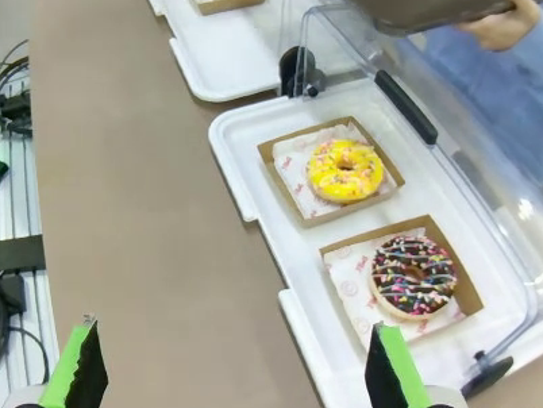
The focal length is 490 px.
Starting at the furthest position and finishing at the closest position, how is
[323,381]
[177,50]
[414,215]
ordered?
[177,50] → [414,215] → [323,381]

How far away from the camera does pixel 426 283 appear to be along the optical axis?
492mm

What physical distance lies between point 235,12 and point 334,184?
444mm

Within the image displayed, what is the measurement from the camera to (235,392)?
1.516ft

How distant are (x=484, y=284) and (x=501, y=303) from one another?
3.1 centimetres

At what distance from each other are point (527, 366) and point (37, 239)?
71.9 centimetres

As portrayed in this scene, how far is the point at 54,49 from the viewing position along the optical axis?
0.806 m

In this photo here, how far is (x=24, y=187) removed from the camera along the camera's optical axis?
80.1 cm

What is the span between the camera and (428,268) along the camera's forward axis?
0.503 metres

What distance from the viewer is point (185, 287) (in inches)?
20.92

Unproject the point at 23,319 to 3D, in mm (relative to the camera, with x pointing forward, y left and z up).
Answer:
(650, 366, -174)

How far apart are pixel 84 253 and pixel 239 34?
0.465 metres

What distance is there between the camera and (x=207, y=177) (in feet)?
2.047

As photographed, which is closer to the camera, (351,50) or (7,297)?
(351,50)

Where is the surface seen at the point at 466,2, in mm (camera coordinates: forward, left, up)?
(448, -205, 204)

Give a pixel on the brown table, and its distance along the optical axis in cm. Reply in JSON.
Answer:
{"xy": [145, 206], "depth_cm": 59.6}

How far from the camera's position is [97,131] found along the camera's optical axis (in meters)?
0.674

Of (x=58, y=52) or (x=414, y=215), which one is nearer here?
(x=414, y=215)
